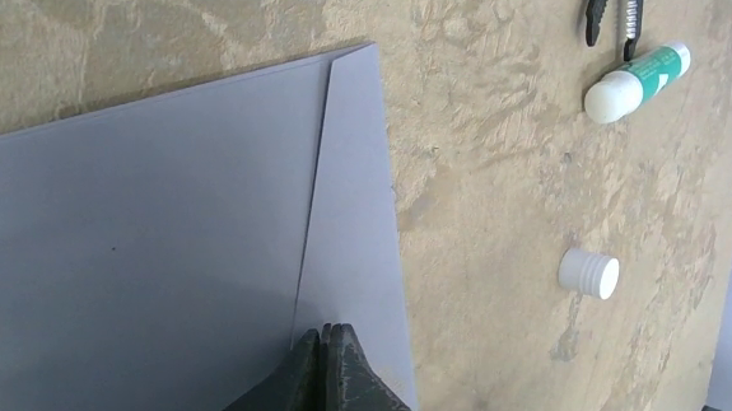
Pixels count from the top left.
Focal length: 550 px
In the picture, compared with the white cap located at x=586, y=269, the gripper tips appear lower.
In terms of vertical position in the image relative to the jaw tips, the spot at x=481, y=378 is further down.
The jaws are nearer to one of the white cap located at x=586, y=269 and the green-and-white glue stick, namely the white cap.
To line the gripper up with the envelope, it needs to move 4 cm to the left.
